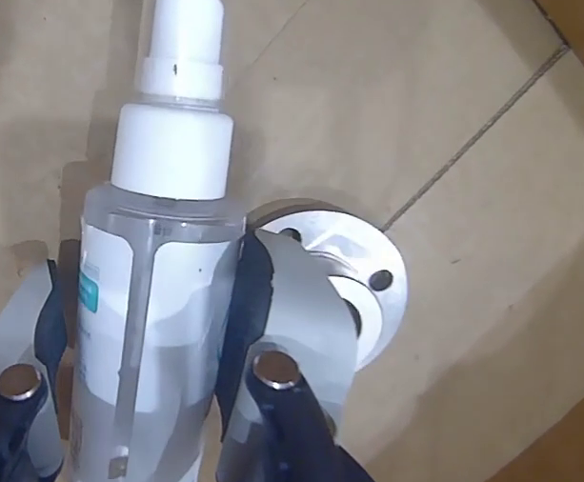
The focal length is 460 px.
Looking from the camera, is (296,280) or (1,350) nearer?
(1,350)

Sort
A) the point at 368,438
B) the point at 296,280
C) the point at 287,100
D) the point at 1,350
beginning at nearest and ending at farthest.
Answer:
the point at 1,350, the point at 296,280, the point at 287,100, the point at 368,438

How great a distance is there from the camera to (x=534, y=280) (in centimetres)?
17.3

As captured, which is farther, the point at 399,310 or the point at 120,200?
the point at 399,310

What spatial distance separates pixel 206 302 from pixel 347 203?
65 millimetres

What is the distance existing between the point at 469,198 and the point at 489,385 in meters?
0.070

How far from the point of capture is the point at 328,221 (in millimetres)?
134

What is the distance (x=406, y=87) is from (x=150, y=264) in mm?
90

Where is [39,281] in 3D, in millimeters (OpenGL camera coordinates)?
(-57, -9, -94)

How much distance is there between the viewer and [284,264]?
0.327 feet

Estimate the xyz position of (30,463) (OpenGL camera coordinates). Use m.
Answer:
(-0.042, -0.037, -0.065)

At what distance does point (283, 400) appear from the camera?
0.251 feet

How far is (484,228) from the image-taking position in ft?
0.530

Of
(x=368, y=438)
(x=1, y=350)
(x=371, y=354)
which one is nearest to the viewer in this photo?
(x=1, y=350)

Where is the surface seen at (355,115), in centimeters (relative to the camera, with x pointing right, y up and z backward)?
(1.6, 3.3, -13.5)

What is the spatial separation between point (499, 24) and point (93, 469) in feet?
0.509

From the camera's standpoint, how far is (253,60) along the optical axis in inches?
4.76

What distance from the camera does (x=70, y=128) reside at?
109 mm

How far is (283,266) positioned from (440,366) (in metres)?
0.099

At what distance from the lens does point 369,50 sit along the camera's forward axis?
131 millimetres

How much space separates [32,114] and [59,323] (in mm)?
55

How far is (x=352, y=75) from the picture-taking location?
0.131 metres

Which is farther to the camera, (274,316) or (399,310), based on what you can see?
(399,310)
